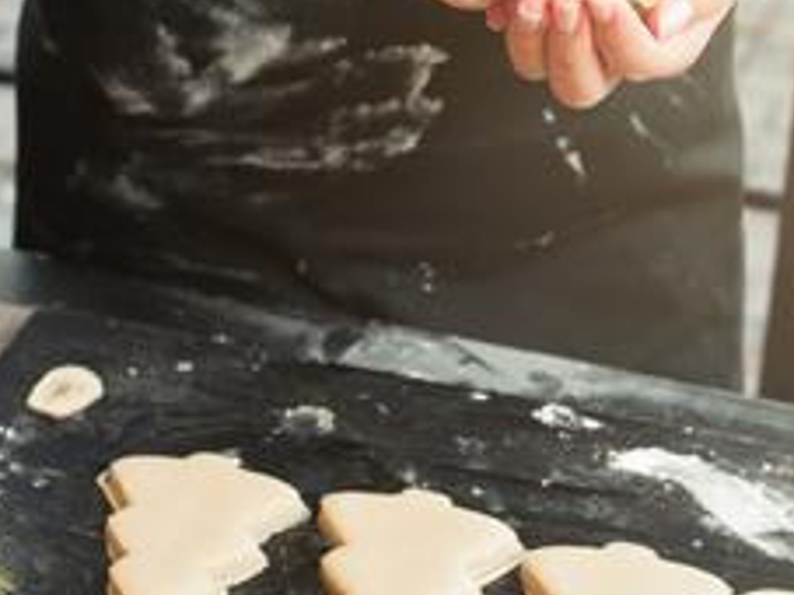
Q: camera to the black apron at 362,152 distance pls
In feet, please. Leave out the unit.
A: 4.1
